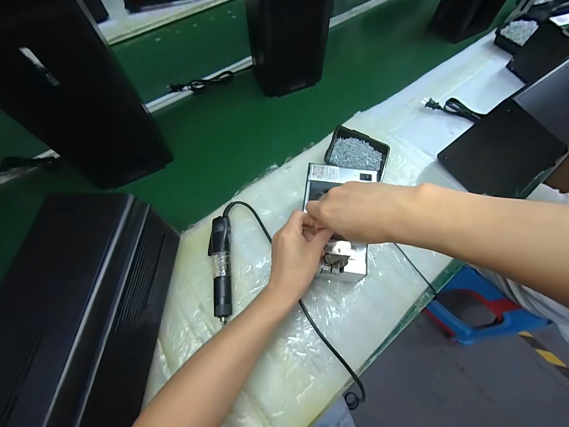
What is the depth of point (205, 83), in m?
0.76
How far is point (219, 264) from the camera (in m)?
0.47
